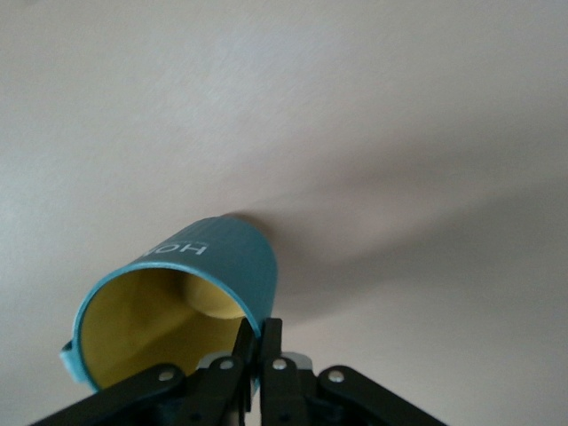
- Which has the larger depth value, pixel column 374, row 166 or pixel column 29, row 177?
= pixel column 29, row 177
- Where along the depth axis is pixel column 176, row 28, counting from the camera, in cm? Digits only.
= 21.9
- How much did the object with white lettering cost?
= can't tell from the photo
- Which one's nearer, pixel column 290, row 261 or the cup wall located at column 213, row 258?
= cup wall located at column 213, row 258
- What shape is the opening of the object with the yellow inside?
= round
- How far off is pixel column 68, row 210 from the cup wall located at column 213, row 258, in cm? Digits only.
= 17.6
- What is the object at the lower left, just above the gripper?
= a blue mug
